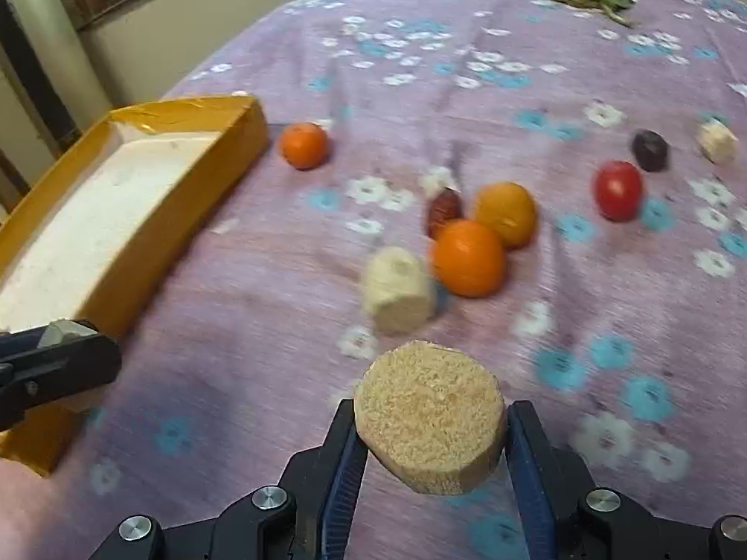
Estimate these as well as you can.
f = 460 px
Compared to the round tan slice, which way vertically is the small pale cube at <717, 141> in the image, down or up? Up.
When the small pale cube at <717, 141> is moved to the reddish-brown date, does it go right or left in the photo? Left.
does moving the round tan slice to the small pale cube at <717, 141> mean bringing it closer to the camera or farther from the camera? Farther.
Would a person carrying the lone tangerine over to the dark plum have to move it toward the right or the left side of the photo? Right.
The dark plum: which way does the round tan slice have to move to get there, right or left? Right.
